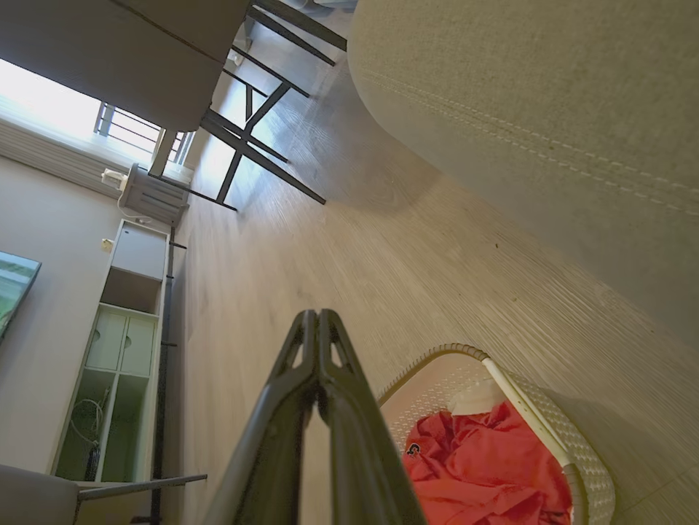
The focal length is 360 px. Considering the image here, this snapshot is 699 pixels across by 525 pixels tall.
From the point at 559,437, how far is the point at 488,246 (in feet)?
1.068

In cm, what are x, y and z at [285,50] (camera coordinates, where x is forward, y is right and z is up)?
(204.4, -37.0, 123.0)

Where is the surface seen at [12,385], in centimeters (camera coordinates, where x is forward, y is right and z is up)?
(167.5, -175.4, -64.4)

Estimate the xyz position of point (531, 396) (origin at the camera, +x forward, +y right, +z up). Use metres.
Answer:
(0.390, 0.188, -0.139)

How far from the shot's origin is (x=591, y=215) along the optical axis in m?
0.206

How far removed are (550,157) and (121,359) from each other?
200.2 centimetres

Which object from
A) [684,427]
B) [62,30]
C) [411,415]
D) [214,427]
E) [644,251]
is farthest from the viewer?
[214,427]

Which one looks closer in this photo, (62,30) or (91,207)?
(62,30)

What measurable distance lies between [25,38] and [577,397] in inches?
43.37

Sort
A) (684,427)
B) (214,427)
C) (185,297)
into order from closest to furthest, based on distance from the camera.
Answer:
(684,427)
(214,427)
(185,297)

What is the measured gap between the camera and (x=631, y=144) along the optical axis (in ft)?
0.548

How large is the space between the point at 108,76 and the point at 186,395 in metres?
1.503

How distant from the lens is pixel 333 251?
3.301ft

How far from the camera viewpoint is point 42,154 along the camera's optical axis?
10.289 feet

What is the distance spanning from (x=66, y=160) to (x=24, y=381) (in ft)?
8.106

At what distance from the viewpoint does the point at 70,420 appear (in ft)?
5.250

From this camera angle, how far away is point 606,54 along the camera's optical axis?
0.165 m

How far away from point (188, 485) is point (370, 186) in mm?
1386

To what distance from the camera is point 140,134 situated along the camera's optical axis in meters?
3.513

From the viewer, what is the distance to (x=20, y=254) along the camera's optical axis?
234.9 centimetres

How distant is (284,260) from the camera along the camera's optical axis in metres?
1.257

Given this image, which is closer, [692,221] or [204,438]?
[692,221]

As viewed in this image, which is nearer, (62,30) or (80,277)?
(62,30)
